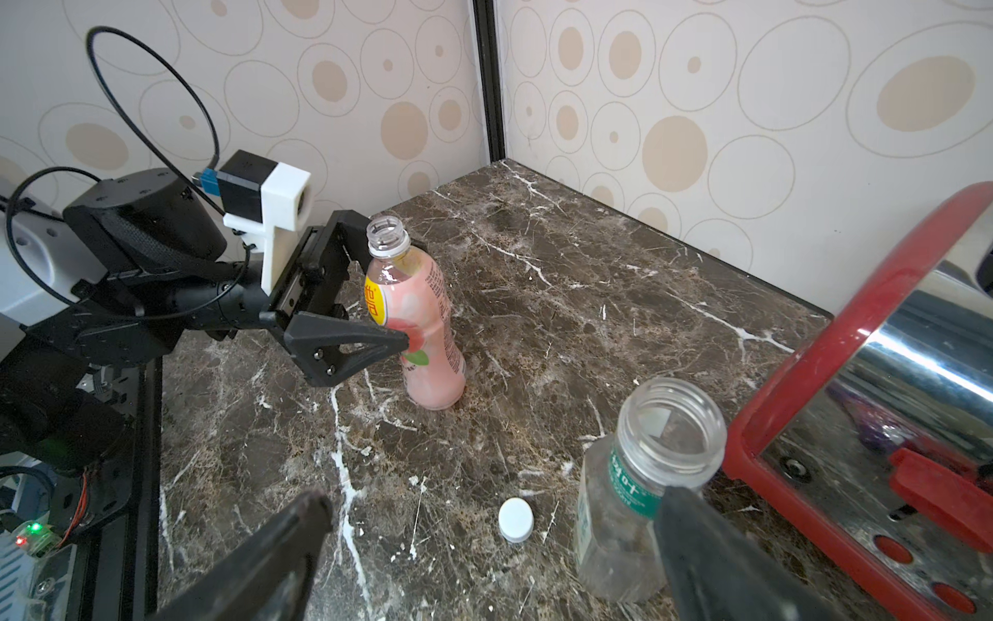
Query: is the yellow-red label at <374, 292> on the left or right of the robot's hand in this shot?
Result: left
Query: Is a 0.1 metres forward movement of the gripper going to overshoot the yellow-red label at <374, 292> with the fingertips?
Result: nope
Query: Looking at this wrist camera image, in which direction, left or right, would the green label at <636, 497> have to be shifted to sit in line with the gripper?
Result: left
